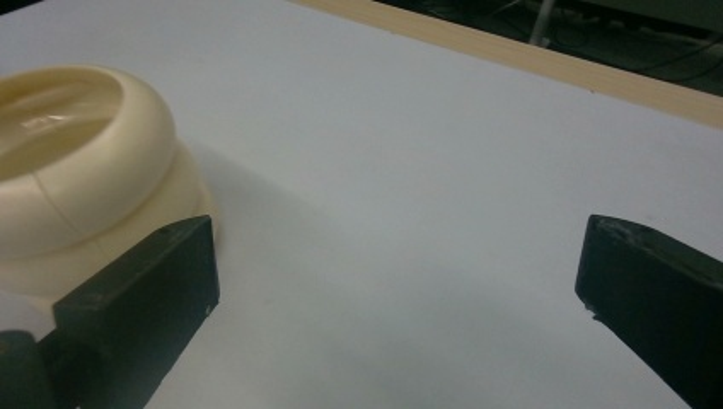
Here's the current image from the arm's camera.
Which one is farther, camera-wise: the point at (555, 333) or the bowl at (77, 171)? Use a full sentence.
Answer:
For the point at (555, 333) versus the bowl at (77, 171), the deeper object is the point at (555, 333).
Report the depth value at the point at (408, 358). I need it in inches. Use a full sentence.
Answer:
The point at (408, 358) has a depth from the camera of 7.3 in.
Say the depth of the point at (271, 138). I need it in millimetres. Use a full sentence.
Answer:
The z-distance from the camera to the point at (271, 138) is 292 mm.
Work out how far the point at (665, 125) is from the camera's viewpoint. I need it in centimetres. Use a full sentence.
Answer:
The point at (665, 125) lies at roughly 29.6 cm from the camera.
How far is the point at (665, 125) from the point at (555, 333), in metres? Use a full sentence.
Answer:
The distance separating the point at (665, 125) and the point at (555, 333) is roughly 0.221 m.
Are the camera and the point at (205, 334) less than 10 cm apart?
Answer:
No.
